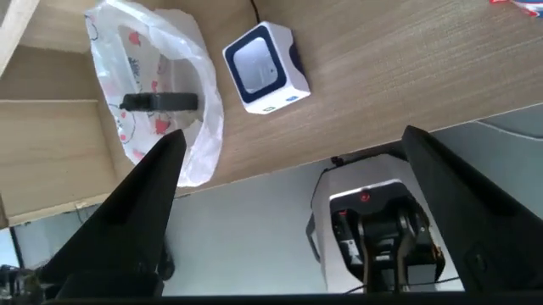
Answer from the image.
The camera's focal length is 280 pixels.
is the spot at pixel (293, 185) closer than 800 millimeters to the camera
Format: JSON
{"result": false}

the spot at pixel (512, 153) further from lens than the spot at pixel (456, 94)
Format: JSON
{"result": true}

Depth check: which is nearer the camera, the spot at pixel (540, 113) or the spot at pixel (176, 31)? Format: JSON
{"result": "spot at pixel (176, 31)"}

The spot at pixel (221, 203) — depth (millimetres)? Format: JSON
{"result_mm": 1644}

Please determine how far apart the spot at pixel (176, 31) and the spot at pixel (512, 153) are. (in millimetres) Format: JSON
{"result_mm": 1064}

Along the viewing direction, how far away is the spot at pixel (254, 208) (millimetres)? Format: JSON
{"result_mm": 1503}

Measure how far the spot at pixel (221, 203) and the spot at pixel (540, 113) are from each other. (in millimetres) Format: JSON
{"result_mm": 1448}

